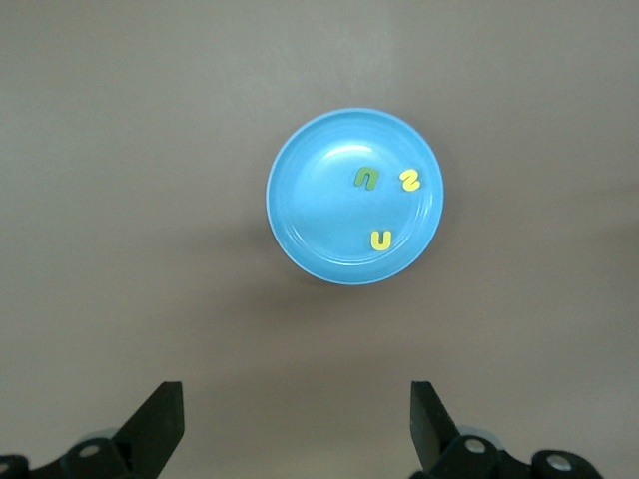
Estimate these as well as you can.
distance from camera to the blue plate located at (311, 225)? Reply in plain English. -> The blue plate located at (311, 225) is at a depth of 17.8 in.
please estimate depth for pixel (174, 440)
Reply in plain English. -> The range from the camera to pixel (174, 440) is 5.6 in.
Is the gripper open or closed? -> it is open
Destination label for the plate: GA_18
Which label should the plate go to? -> GA_18
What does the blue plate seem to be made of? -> shiny plastic
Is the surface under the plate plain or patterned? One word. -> plain
